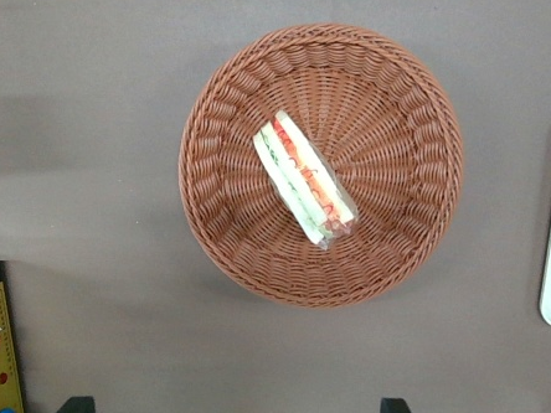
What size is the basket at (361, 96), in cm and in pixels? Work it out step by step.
Real span ≈ 28.8 cm
Opposite edges: (301, 305), (341, 25)
Span in the image = √((341 - 301)² + (305 - 25)²) = 283 px
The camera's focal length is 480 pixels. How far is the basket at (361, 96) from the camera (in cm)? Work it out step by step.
Depth = focal length × real span / span in the image = 480 × 28.8 / 283 = 48.8 cm
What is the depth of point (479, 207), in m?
0.556
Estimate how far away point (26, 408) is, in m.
0.655
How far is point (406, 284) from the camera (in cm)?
58.7
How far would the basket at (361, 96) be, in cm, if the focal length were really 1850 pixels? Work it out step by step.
Depth = focal length × real span / span in the image = 1850 × 28.8 / 283 = 188.3 cm
